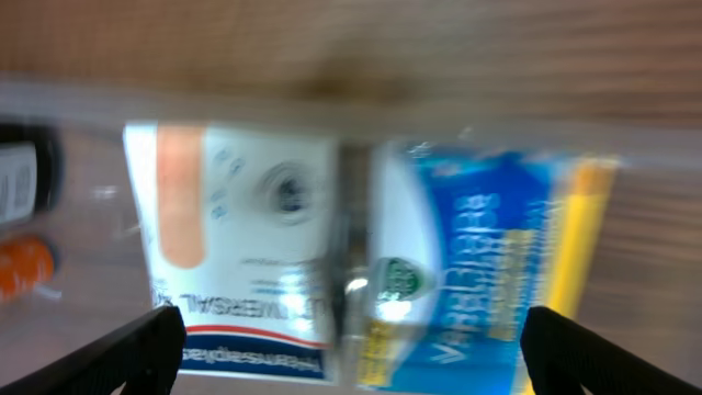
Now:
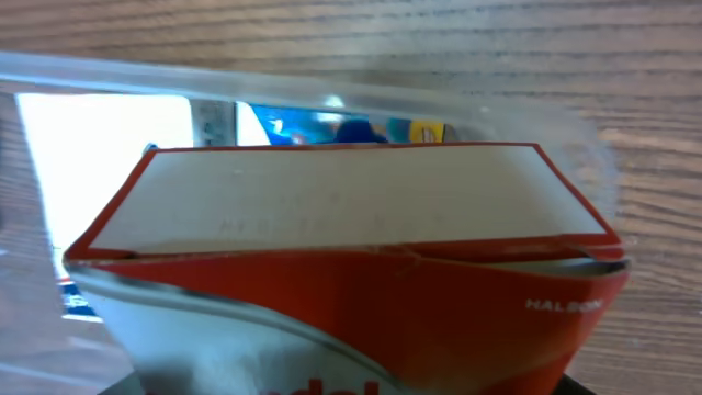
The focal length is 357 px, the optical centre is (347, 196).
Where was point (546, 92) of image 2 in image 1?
[682, 106]
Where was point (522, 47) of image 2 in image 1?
[660, 61]
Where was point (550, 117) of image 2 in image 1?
[683, 132]
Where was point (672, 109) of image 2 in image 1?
out of view
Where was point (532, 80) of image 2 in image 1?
[668, 94]
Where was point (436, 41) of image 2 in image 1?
[568, 56]
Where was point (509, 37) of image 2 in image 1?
[647, 51]
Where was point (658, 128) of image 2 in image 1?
out of view
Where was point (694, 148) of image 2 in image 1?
out of view
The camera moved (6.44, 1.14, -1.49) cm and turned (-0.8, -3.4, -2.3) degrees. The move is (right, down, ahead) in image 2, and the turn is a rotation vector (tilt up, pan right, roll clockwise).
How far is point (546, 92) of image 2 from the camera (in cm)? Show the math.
Match in image 1: (682, 106)
Lens distortion: small
Corrected for the turn = (682, 106) rotated by (0.8, 3.4, 2.3) degrees = (729, 110)
Shift in x = 729 − 546 = 183 px
Pixels from centre = 729 − 347 = 382 px
Depth = (focal length × move right − pixels from centre × move ahead) ÷ shift = (357 × 6.44 − 382 × (-1.49)) ÷ 183 = (2299.08 − (-569.18)) ÷ 183 = 2868.26 ÷ 183 = 15.7 cm
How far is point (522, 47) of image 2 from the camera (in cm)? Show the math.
Match in image 1: (660, 61)
Lens distortion: small
Corrected for the turn = (660, 61) rotated by (0.8, 3.4, 2.3) degrees = (707, 61)
Shift in x = 707 − 522 = 185 px
Pixels from centre = 707 − 347 = 360 px
Depth = (focal length × move right − pixels from centre × move ahead) ÷ shift = (357 × 6.44 − 360 × (-1.49)) ÷ 185 = (2299.08 − (-536.4)) ÷ 185 = 2835.48 ÷ 185 = 15.3 cm
